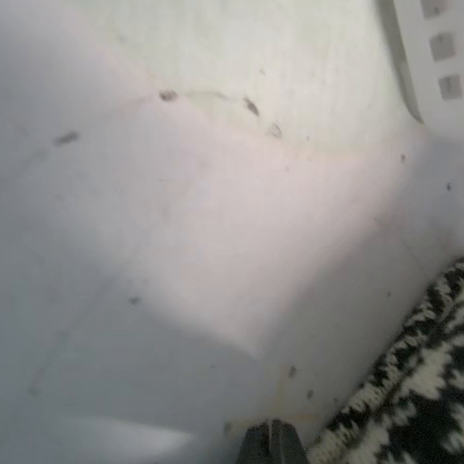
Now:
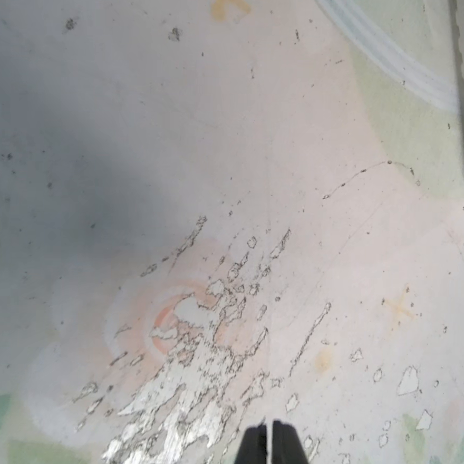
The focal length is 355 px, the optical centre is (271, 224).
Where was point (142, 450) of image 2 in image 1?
out of view
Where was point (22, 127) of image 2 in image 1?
out of view
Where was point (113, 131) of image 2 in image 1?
out of view
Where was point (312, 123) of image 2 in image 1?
out of view
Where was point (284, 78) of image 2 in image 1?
out of view
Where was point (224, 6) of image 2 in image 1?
out of view
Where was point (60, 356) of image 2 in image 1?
out of view
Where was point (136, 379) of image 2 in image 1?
out of view
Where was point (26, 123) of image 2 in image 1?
out of view
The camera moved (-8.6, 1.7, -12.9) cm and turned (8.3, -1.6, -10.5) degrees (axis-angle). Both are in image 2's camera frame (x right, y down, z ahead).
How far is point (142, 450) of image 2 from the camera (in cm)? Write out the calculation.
In image 1: out of view, so can't triangulate
Depth by eye ≈ 14.4 cm
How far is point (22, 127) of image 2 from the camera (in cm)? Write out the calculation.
In image 1: out of view, so can't triangulate
Depth by eye ≈ 11.7 cm
